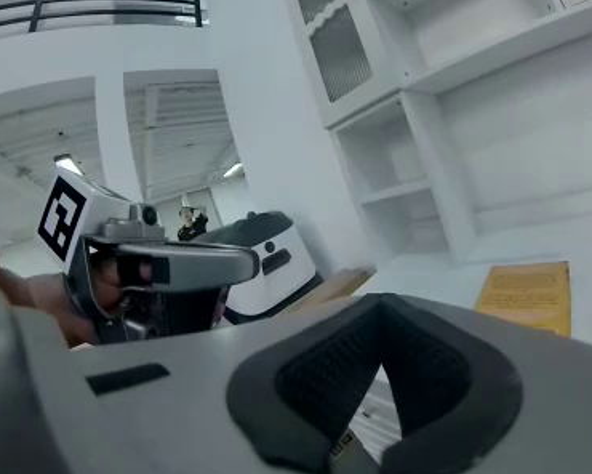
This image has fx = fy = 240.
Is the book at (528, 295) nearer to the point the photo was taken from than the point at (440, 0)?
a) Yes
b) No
a

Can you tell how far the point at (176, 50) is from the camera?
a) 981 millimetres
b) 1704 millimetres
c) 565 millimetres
b

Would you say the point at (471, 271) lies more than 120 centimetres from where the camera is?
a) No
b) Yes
a

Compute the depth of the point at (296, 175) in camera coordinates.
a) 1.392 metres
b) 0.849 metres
a

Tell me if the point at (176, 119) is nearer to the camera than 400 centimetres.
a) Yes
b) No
a

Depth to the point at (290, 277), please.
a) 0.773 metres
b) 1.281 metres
b

